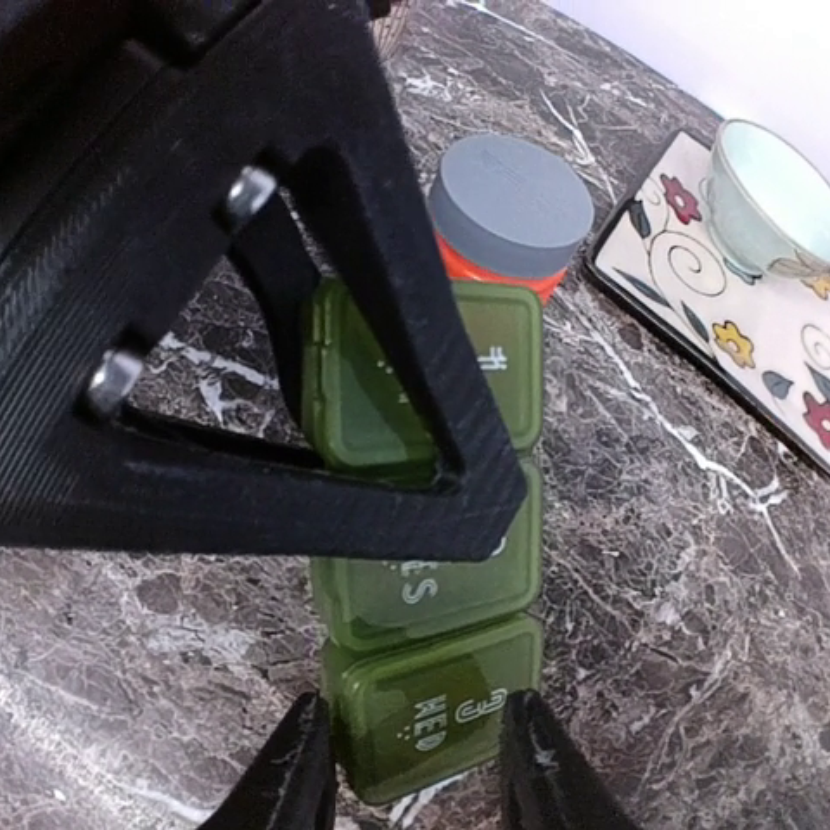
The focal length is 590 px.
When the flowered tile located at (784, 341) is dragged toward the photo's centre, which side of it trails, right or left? right
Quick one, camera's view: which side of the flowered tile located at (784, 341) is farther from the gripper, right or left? right
